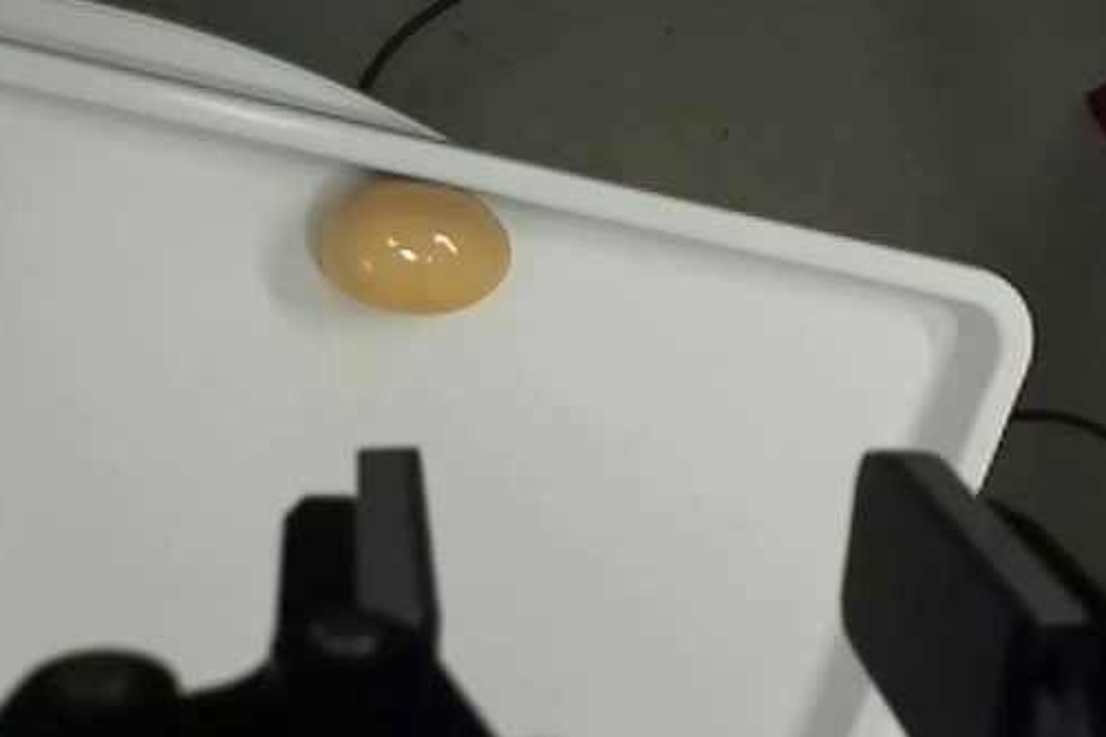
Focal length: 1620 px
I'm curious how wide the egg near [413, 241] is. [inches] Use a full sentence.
The egg near [413, 241] has a width of 1.7 inches.
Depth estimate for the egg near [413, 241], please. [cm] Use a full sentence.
Seen from the camera, the egg near [413, 241] lies at a depth of 53.5 centimetres.
